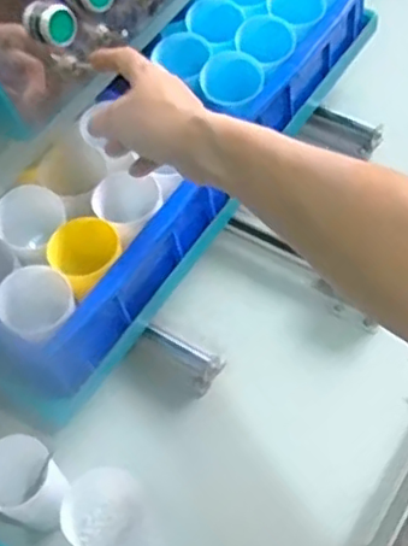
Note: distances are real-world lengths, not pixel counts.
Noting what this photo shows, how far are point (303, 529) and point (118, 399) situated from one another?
0.691 feet

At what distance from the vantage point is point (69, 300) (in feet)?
2.15

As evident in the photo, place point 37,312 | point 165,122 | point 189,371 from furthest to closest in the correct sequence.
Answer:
point 189,371
point 37,312
point 165,122

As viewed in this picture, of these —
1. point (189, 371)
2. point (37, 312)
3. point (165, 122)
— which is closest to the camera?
point (165, 122)

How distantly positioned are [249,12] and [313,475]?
18.82 inches

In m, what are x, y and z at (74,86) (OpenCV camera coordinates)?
(-0.099, -0.142, 0.578)

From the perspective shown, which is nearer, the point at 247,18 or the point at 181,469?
the point at 181,469

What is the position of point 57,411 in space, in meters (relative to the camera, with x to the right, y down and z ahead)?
(-0.137, 0.130, 0.704)

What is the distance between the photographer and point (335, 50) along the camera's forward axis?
0.82m

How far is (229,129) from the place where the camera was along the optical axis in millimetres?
425

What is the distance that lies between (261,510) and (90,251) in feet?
0.93

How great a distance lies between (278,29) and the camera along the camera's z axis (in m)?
0.78

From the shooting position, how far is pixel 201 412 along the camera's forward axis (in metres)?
0.72

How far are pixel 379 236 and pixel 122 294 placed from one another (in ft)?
1.25

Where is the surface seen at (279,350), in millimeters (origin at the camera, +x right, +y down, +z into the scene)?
(79, 80, 765)

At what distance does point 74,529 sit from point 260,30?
51.7 centimetres

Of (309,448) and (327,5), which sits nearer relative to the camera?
(309,448)

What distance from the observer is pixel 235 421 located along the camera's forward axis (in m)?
0.72

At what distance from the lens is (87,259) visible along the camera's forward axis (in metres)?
0.67

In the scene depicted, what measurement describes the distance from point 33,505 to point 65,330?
153 mm

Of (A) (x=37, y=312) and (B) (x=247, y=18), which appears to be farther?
(B) (x=247, y=18)

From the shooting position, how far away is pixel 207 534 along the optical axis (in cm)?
66.8

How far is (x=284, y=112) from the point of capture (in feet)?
2.68
